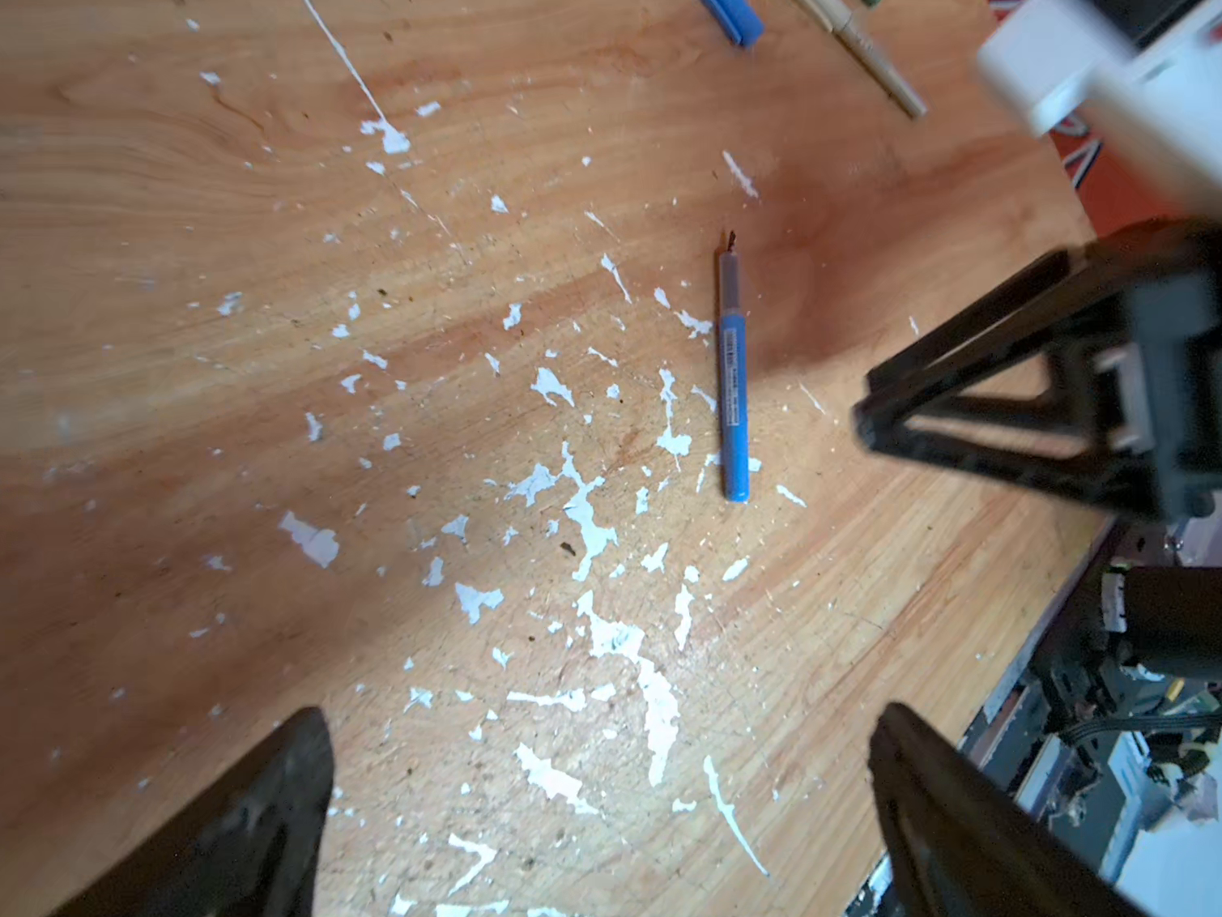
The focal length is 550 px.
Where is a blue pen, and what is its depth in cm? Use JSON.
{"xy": [730, 317], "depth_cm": 25.6}
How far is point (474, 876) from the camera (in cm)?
17.3
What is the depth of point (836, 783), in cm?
24.1
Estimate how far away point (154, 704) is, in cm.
14.8
